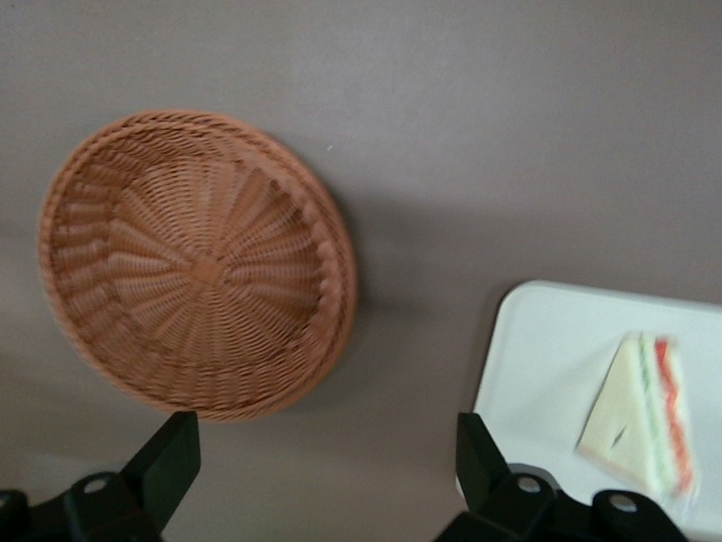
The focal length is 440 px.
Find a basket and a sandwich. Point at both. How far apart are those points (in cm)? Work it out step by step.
Basket: pixel (197, 260), depth: about 43.0 cm
Sandwich: pixel (643, 412), depth: about 42.0 cm
Offset across the image: about 45.8 cm
Depth offset = 43.0 - 42.0 = 1.0 cm
Distance = sqrt(offset across the image^2 + depth offset^2) = sqrt(45.8^2 + 1.0^2) = 45.8 cm
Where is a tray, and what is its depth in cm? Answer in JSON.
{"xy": [542, 351], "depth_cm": 44.8}
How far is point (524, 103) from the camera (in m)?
0.382
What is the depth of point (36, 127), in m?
0.417
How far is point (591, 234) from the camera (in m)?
0.411
